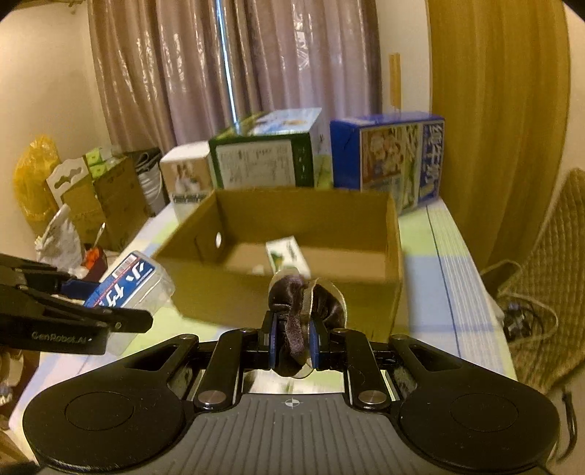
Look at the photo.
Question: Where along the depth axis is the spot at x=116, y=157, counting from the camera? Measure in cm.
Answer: 125.8

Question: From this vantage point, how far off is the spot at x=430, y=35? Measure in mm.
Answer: 439

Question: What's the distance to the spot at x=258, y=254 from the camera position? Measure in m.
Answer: 0.549

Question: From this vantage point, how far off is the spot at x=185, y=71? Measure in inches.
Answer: 49.8

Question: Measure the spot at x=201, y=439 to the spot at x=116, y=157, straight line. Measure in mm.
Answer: 1665

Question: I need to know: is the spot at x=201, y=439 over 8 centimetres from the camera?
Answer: No

